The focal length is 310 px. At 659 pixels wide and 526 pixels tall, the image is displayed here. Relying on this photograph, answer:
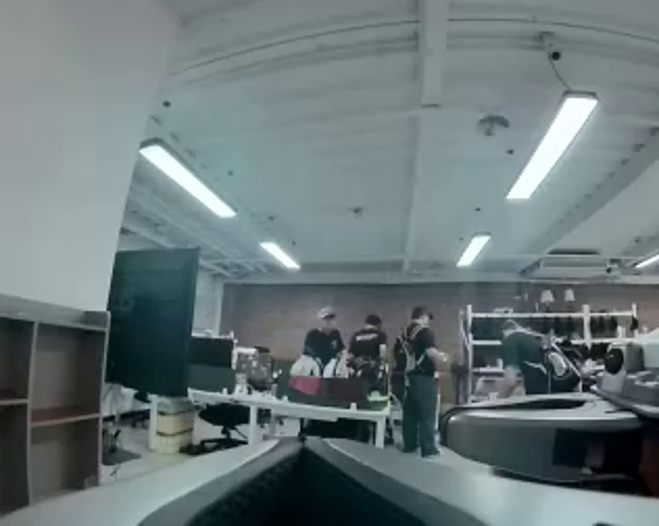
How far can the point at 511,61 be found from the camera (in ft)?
5.376

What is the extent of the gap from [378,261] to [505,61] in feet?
11.843

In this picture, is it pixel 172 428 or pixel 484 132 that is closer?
pixel 484 132

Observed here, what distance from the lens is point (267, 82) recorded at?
1.918m

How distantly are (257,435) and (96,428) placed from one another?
2339mm

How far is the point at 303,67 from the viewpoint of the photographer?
181.0cm

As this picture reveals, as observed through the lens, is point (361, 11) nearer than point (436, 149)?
Yes

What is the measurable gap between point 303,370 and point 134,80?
2538mm

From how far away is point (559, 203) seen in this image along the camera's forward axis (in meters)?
3.310

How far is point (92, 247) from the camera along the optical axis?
93.4 centimetres

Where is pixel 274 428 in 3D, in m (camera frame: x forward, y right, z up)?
(3.103, -0.576, -1.813)

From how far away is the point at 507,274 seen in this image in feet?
16.209

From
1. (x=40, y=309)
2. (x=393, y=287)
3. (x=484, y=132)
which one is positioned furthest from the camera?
(x=393, y=287)

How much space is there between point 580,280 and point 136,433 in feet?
23.278

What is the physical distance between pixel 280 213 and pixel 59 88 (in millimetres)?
3159

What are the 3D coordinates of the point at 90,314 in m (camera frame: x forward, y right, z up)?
(0.867, -0.800, -0.167)

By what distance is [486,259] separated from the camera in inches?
190.60

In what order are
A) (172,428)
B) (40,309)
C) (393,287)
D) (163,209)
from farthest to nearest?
(393,287) > (163,209) > (172,428) > (40,309)

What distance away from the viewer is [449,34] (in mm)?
1525

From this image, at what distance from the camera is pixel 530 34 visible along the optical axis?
4.694 feet

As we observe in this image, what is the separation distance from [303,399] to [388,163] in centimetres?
227.5

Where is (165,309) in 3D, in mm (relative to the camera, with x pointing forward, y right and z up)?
(1352, -776, -221)

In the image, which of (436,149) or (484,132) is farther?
(436,149)
